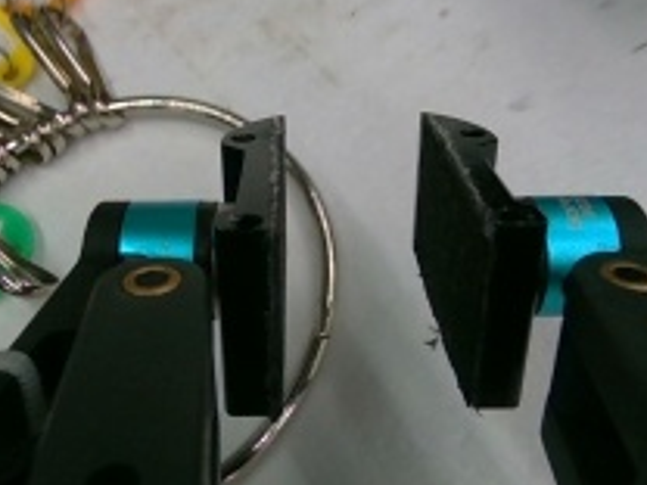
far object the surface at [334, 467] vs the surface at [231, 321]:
the surface at [334, 467]
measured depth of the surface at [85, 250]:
0.084 m
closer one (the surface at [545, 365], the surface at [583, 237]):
the surface at [583, 237]
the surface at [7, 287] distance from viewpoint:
0.127 m
